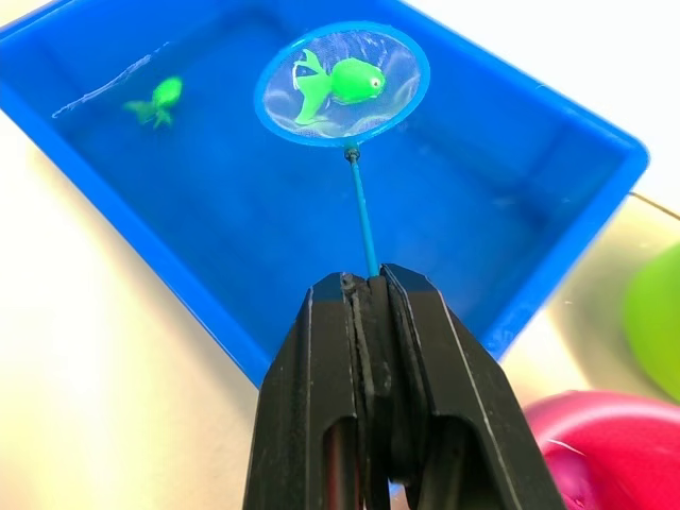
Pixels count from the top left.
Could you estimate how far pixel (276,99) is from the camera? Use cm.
18.5 cm
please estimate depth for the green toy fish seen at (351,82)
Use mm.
188 mm
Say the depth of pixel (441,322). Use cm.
6.7 cm
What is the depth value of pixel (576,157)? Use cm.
20.0 cm
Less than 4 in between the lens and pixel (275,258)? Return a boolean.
False
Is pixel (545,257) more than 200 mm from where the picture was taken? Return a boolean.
False
